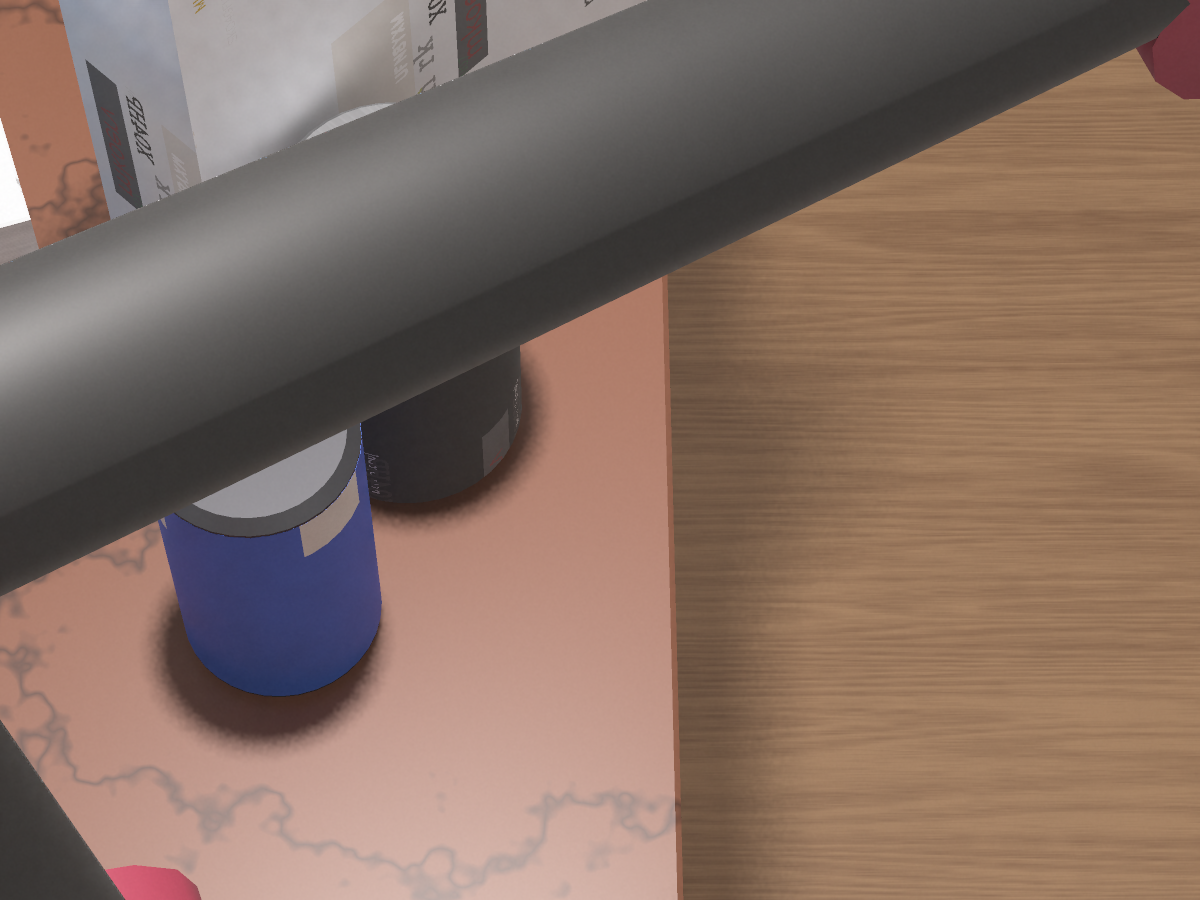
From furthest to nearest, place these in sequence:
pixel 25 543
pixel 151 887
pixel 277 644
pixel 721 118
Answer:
pixel 277 644 > pixel 151 887 > pixel 721 118 > pixel 25 543

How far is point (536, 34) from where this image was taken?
3.424 ft

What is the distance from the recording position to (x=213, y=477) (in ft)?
1.927

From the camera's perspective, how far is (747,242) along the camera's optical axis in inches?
77.04

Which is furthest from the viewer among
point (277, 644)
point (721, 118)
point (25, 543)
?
point (277, 644)

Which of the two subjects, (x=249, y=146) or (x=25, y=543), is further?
(x=249, y=146)

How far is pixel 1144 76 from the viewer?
2023mm

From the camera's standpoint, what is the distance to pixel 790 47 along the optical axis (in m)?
0.667

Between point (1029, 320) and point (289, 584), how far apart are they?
3.509ft

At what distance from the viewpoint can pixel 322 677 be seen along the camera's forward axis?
99.6 centimetres

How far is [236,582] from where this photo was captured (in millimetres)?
929

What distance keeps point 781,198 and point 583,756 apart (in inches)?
14.23

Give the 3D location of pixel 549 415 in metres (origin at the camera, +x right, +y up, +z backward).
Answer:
(-0.018, 0.012, -1.059)

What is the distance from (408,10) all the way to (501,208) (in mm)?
362

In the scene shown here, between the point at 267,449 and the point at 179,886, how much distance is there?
273mm

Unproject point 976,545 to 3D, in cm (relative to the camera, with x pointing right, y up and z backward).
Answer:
(22.9, -5.8, -185.1)

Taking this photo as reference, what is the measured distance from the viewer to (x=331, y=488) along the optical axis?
0.907 metres

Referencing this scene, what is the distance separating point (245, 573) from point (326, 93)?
15.5 cm

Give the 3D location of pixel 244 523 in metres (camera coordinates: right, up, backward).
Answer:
(-0.105, -0.022, -0.900)

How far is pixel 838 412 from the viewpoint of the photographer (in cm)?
189.6

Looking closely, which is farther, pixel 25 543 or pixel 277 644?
pixel 277 644

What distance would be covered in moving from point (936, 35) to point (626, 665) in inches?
14.47

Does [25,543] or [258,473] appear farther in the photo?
[258,473]
